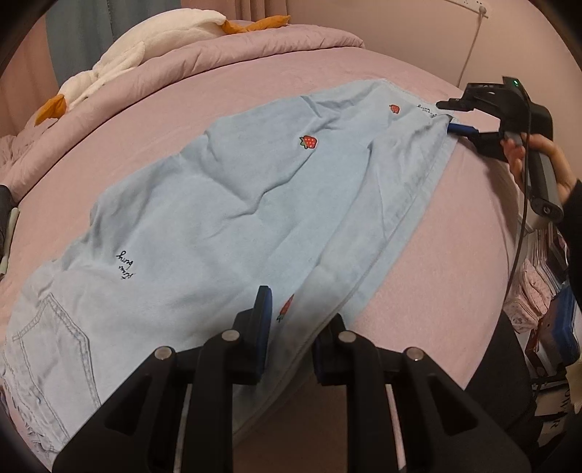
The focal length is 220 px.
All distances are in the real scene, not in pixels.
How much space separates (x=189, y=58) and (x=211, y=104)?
254mm

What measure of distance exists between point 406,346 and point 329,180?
0.126 meters

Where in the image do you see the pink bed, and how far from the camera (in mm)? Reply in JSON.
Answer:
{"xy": [145, 120], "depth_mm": 275}

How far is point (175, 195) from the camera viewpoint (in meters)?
0.164

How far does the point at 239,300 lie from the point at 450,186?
0.206 m

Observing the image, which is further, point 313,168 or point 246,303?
point 313,168

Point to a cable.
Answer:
(467, 59)

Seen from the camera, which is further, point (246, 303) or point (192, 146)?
point (192, 146)

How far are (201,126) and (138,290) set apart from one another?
211 mm

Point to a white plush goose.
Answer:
(138,47)

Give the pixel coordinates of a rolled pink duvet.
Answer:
[203,51]

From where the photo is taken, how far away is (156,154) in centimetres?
21.3

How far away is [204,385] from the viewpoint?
0.051 metres

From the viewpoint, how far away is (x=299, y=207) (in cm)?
15.0

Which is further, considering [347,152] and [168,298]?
[347,152]

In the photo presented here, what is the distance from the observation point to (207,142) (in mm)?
197

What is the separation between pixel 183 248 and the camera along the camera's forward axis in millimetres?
138

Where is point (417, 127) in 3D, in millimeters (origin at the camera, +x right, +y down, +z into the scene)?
(137, -118, 192)

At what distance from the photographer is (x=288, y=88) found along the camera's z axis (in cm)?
29.0

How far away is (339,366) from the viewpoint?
6.7 centimetres

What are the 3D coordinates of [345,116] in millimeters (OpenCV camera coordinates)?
(58, -129, 209)
